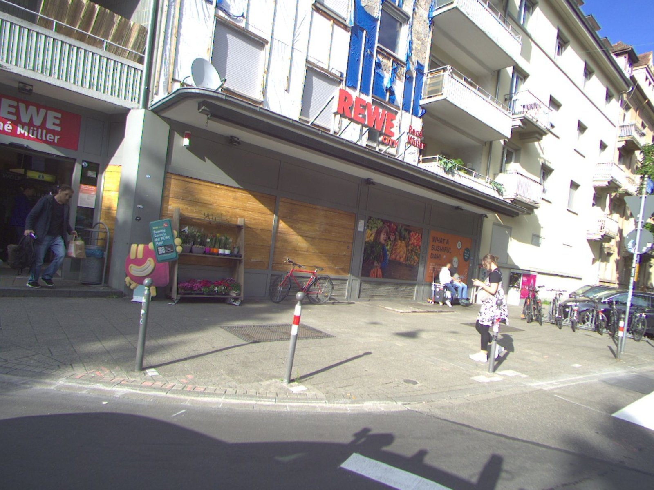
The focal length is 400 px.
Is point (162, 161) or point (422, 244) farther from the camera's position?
point (422, 244)

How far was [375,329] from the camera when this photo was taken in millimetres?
7852

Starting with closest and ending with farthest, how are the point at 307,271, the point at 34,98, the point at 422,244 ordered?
the point at 34,98 < the point at 307,271 < the point at 422,244

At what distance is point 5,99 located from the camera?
7.41 metres

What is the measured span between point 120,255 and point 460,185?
862 cm

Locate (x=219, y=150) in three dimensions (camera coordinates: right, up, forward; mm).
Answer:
(-2309, 1966, 8818)

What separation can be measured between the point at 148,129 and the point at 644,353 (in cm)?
1212

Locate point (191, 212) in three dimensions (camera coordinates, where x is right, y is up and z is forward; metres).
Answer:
(-2.82, 0.64, 8.57)

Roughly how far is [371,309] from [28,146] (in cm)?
802

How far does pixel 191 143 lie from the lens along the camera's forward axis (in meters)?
8.44

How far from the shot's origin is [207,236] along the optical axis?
8444 mm

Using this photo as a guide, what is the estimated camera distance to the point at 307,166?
1032 centimetres

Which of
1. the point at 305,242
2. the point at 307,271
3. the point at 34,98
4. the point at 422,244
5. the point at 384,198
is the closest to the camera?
the point at 34,98

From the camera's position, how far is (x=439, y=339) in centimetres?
776

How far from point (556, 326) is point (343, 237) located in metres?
7.09

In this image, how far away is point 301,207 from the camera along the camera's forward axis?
1031cm

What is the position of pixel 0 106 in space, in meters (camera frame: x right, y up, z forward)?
(-5.73, 2.33, 7.37)

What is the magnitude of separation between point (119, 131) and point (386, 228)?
7.43 meters

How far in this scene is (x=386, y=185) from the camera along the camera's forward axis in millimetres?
12177

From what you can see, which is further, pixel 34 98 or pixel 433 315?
pixel 433 315

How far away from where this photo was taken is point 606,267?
2687 cm

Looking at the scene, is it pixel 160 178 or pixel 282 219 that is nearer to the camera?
pixel 160 178

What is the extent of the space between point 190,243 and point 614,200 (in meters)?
29.3
